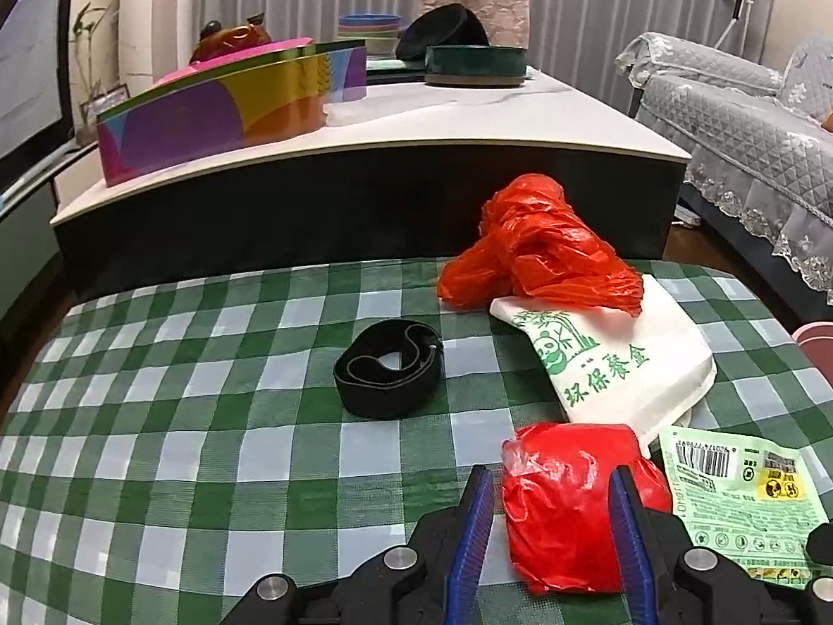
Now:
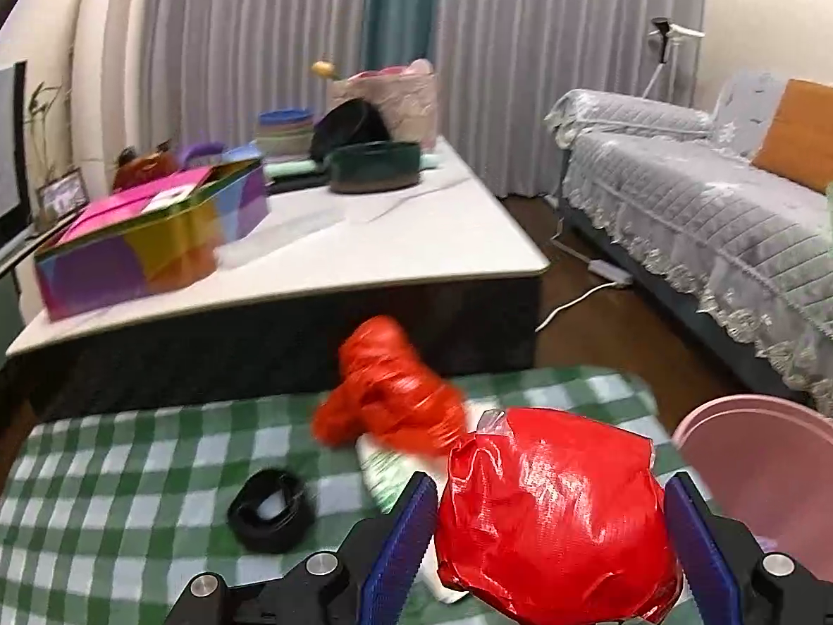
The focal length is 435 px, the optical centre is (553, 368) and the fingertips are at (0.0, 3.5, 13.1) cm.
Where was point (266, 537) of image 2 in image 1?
[385, 395]
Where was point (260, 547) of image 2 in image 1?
[371, 411]
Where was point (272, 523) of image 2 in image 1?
[395, 378]
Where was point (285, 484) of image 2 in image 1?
[413, 337]
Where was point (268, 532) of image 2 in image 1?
[393, 387]
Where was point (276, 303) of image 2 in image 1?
[402, 152]
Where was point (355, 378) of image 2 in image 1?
[510, 226]
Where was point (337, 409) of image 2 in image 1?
[474, 265]
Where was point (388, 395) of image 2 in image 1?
[553, 244]
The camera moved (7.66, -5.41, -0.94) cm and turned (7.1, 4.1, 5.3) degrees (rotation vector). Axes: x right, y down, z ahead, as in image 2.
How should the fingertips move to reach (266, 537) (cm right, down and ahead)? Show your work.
Match in image 1: (385, 395)
Lens distortion: too large to triangulate
Depth ≈ 19.9 cm
Right of the camera ≈ -16.7 cm
Down from the camera ≈ 9.9 cm
Offset = (right, down, depth) − fingertips = (-16.7, 9.9, 19.9) − (0.0, 3.5, 13.1) = (-16.7, 6.4, 6.8) cm
If I closed now, would that point be between the fingertips? no
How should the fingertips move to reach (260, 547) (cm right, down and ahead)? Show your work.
Match in image 1: (371, 411)
Lens distortion: too large to triangulate
Depth ≈ 20.1 cm
Right of the camera ≈ -17.6 cm
Down from the camera ≈ 10.8 cm
Offset = (right, down, depth) − fingertips = (-17.6, 10.8, 20.1) − (0.0, 3.5, 13.1) = (-17.6, 7.3, 7.0) cm
If I closed now, would that point be between the fingertips? no
